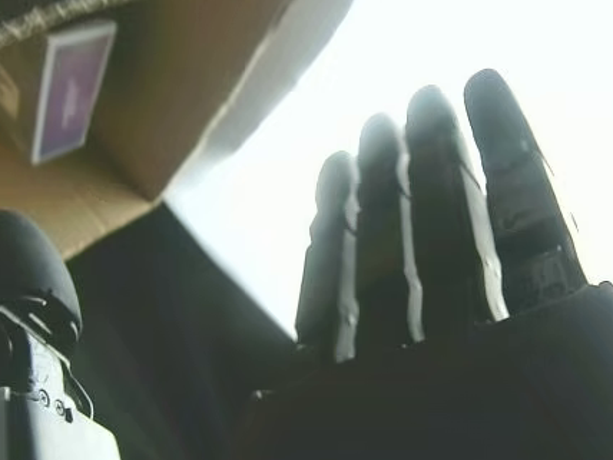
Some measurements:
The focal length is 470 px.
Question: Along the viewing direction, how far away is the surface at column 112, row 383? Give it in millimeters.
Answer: 781 mm

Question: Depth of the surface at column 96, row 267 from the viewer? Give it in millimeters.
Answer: 804 mm

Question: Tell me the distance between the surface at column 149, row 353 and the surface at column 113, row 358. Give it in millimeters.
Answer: 56 mm

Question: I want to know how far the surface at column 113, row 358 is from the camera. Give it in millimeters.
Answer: 785 mm

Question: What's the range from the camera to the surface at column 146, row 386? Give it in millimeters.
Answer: 778 mm

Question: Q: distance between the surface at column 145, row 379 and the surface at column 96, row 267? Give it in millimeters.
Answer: 195 mm

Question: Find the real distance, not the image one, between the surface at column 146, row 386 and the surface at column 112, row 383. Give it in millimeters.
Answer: 54 mm

